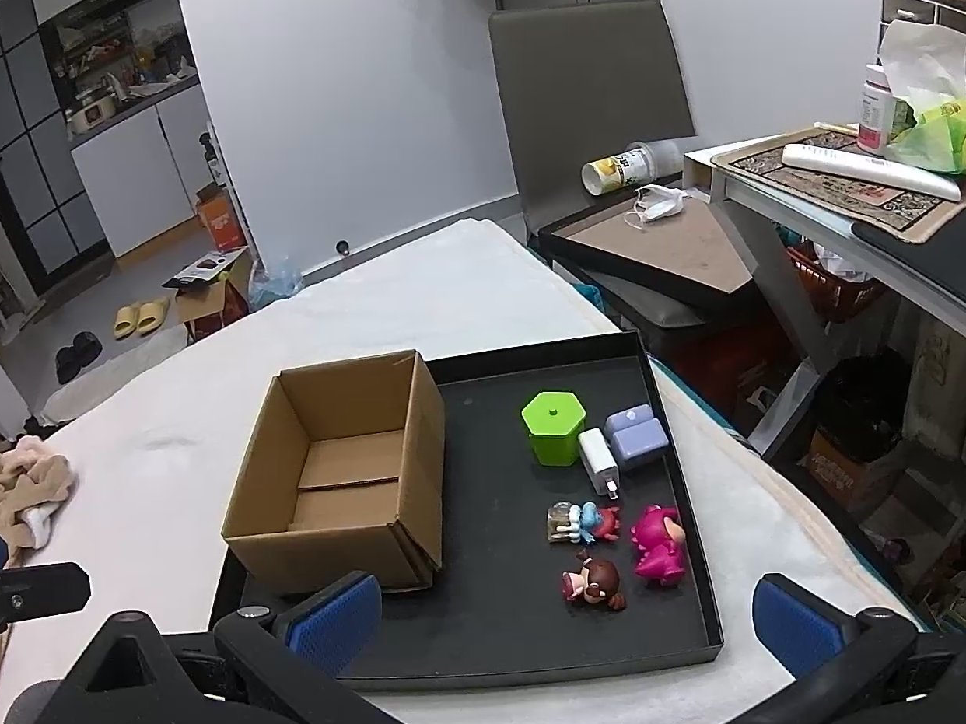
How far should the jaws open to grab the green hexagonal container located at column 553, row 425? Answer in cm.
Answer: 4.9 centimetres.
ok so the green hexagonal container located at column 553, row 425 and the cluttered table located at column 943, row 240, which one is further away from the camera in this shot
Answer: The green hexagonal container.
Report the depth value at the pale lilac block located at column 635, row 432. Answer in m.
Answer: 0.498 metres.
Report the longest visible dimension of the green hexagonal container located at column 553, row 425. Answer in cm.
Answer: 6.9 centimetres.
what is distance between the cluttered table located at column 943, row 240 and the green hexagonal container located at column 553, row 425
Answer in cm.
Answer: 36.0 centimetres.
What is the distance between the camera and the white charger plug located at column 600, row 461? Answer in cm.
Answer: 49.0 centimetres.
